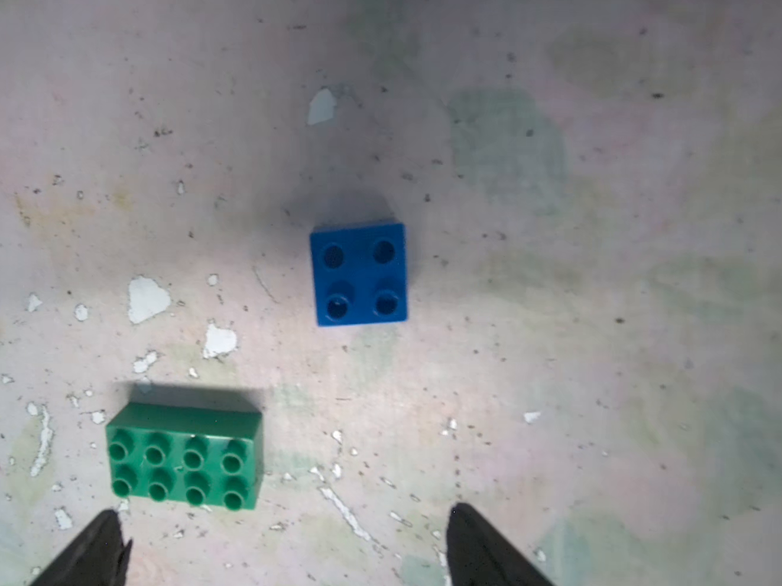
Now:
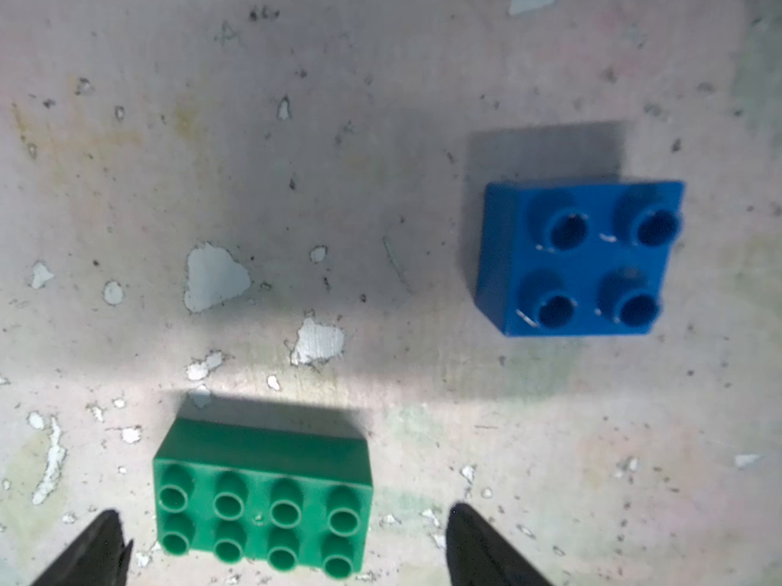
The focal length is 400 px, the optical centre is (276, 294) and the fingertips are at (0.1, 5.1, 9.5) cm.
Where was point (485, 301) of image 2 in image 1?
[317, 305]
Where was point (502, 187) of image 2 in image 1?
[320, 230]
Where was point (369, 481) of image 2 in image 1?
[257, 440]
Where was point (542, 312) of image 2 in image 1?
[328, 308]
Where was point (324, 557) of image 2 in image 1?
[223, 494]
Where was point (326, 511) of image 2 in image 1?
[221, 458]
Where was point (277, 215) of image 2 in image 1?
[183, 255]
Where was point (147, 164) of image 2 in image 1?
[99, 226]
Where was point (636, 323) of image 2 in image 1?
[386, 312]
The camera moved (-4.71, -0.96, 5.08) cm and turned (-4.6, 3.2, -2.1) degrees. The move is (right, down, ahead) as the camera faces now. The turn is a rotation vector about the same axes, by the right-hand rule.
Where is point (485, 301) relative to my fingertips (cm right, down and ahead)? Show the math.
Same point in image 1: (317, 305)
Lens distortion: small
With the camera's turn undone = (317, 305) rotated by (4.6, -3.2, 2.1) degrees = (295, 274)
Disparity in x = 295 - 485 = -190 px
Pixels from centre = 295 - 276 = 19 px
Depth = (focal length * move right - pixels from centre * move ahead) / disparity = (400 * (-4.71) - 19 * 5.08) / (-190) = (-1884 - 96.52) / (-190) = -1980.52 / (-190) = 10.4 cm
Right of the camera = (x - centre x) * depth / focal length = (485 - 276) * 10.4 / 400 = 5.4 cm
Down from the camera = (y - centre y) * depth / focal length = (301 - 294) * 10.4 / 400 = 0.2 cm
From the fingertips = (right, down, depth) - fingertips = (5.4, 0.2, 10.4) - (0.1, 5.1, 9.5) = (5.3, -4.9, 0.9) cm
Would the fingertips close on that exact spot? no
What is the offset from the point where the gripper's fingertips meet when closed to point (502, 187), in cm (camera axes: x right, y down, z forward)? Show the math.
Same point in image 1: (320, 230)
Lens distortion: small
With the camera's turn undone = (320, 230) rotated by (4.6, -3.2, 2.1) degrees = (301, 198)
Disparity in x = 301 - 502 = -201 px
Pixels from centre = 301 - 276 = 25 px
Depth = (focal length * move right - pixels from centre * move ahead) / disparity = (400 * (-4.71) - 25 * 5.08) / (-201) = (-1884 - 127) / (-201) = -2011 / (-201) = 10.0 cm
Right of the camera ~ 5.7 cm
Down from the camera ~ -2.5 cm
From the fingertips = (right, down, depth) - fingertips = (5.7, -2.5, 10.0) - (0.1, 5.1, 9.5) = (5.6, -7.6, 0.5) cm
Would the fingertips close on that exact spot? no
